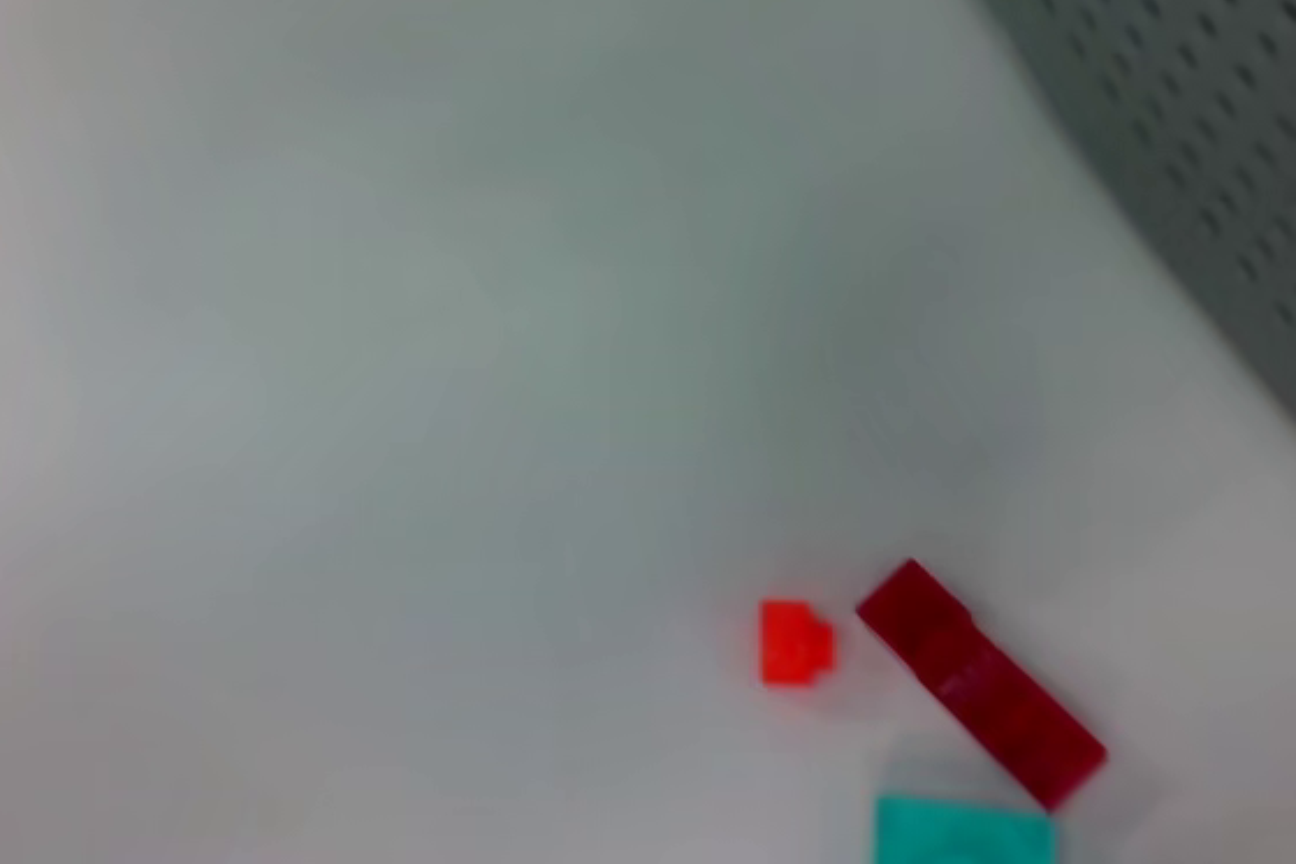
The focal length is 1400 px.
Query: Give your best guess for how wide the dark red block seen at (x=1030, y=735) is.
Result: about 1.5 centimeters
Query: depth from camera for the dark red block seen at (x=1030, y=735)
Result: about 26.9 centimeters
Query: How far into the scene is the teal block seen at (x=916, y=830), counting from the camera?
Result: about 26.8 centimeters
